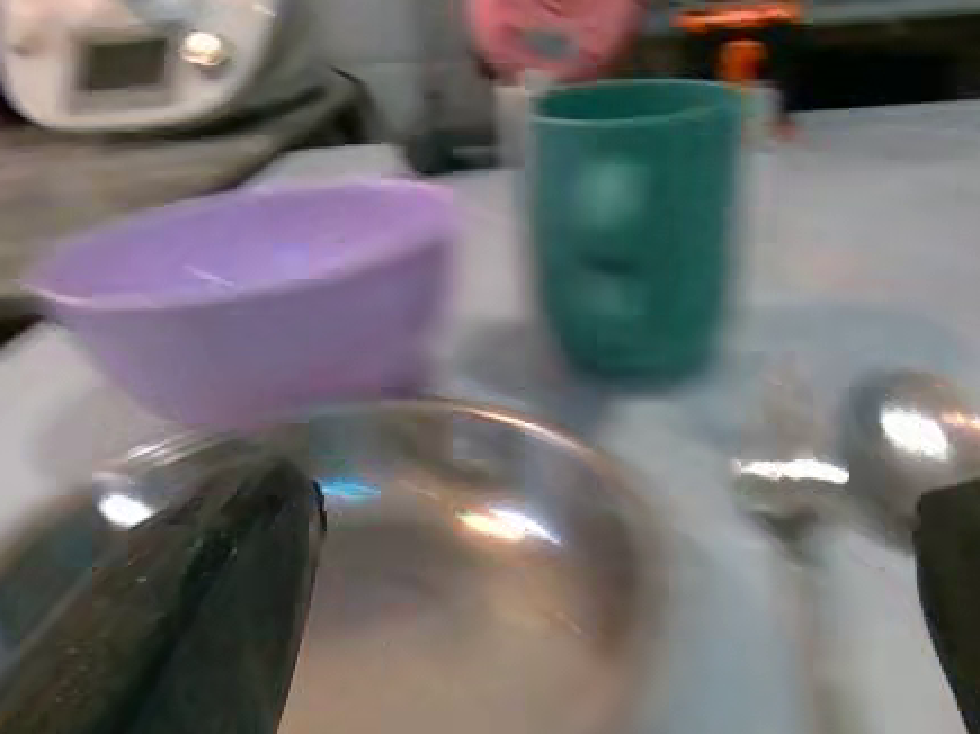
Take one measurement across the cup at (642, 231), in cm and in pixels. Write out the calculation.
Actual size ≈ 6.9 cm
Edges: (530, 231), (735, 231)
Size in pixels = 735 − 530 = 205 px
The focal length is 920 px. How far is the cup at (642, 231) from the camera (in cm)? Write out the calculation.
Depth = focal length × actual size / size in pixels = 920 × 6.9 / 205 = 31.0 cm
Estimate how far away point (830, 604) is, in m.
0.23
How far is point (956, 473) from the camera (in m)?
0.25
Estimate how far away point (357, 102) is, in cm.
103.0
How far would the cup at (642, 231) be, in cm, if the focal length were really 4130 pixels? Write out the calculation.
Depth = focal length × actual size / size in pixels = 4130 × 6.9 / 205 = 139.0 cm
